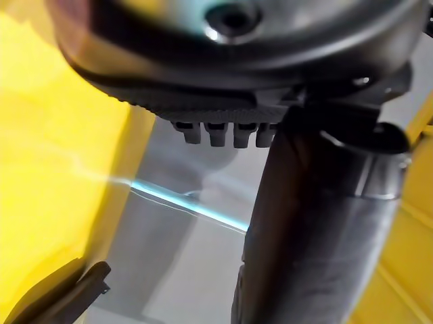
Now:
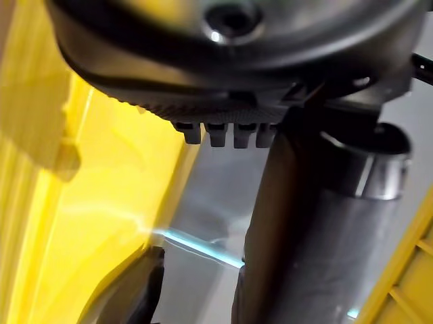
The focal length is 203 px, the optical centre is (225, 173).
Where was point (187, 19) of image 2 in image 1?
moved
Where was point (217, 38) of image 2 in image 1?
moved
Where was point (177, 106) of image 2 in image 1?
on the gripper
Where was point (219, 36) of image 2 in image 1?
moved
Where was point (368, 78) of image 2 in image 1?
on the gripper
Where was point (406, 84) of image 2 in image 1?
on the gripper
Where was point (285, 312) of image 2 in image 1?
on the gripper
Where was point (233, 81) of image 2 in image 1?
on the gripper
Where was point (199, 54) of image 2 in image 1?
on the gripper
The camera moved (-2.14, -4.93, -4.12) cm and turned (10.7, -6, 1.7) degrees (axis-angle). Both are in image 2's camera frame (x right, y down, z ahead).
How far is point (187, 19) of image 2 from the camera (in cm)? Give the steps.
Match in image 1: it moved, so can't triangulate
Estimated depth ≈ 4.0 cm
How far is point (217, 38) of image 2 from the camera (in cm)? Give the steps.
Match in image 1: it moved, so can't triangulate
Estimated depth ≈ 4.2 cm
